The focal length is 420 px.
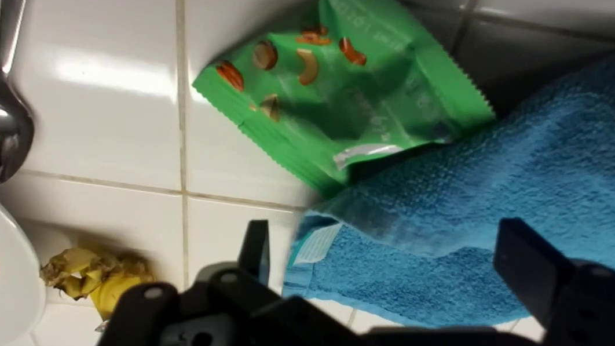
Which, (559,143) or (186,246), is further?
(186,246)

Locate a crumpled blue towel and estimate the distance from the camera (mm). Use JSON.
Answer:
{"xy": [567, 178], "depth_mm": 173}

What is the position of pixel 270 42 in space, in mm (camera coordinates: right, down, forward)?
(-14, -49, 160)

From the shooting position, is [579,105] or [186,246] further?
[186,246]

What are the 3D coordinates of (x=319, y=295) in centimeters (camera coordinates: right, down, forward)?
(0.7, 7.7, 26.4)

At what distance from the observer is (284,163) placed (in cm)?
19.6

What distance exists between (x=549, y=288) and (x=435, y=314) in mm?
130

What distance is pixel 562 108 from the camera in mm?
158

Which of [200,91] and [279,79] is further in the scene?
[200,91]

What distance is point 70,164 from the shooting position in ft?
0.701

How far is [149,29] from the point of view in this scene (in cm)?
17.3

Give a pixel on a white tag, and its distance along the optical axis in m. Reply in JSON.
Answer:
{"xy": [319, 243], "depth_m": 0.220}

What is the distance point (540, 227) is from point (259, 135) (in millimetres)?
133

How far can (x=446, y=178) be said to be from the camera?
0.165m

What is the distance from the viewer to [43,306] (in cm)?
24.7

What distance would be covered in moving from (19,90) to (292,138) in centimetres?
12.6

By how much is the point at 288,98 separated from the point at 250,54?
22mm

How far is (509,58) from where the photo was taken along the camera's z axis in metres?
0.178

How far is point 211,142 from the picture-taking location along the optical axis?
0.672 ft

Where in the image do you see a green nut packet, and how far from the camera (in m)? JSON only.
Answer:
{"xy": [324, 84], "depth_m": 0.165}
